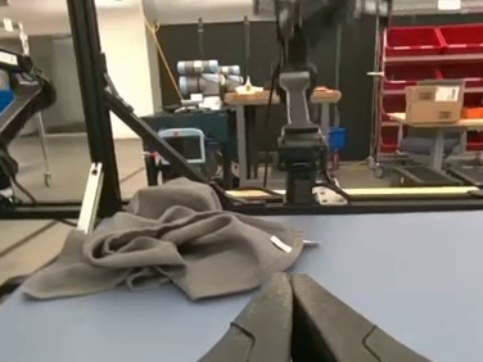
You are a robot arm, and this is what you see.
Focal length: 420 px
**Name the horizontal side of the gripper, as seen in the picture, where the cloth at pixel (177, 241) is.**
left

**Is the straight-line separation between the small white tag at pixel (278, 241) and the gripper's fingertips at most 90 cm? Answer yes or no.**
yes

**Hey, if I nudge the gripper 20 cm forward, are the fingertips going to end up past the cloth at pixel (177, 241)? Answer yes or no.**
no

